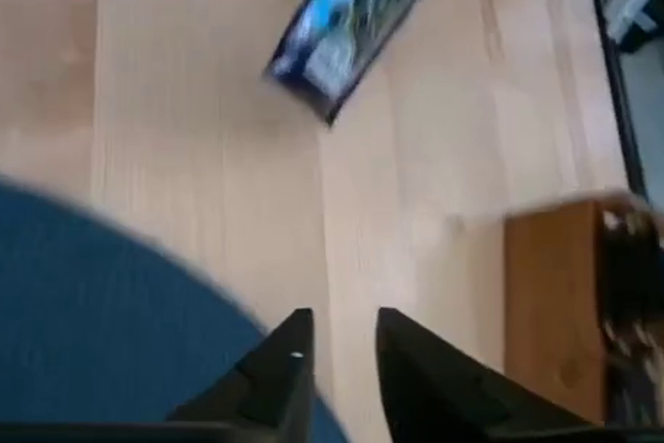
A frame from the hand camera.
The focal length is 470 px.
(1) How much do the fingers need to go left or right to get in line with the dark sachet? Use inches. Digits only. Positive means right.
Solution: 0.2
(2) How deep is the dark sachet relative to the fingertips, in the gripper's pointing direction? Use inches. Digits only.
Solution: 3.0
